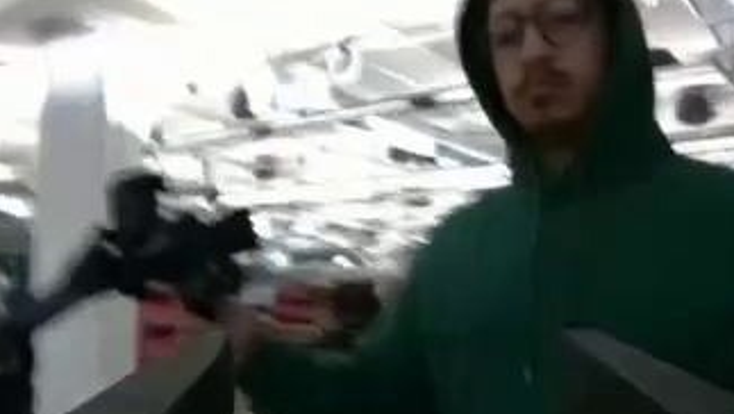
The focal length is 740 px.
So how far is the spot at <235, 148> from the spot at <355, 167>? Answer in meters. My estimate is 0.85 meters.
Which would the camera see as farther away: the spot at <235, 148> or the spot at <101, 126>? That's the spot at <235, 148>.
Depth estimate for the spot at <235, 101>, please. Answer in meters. Approximately 4.86 meters.
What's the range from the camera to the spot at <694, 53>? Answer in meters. Roughly 3.89 meters from the viewpoint.
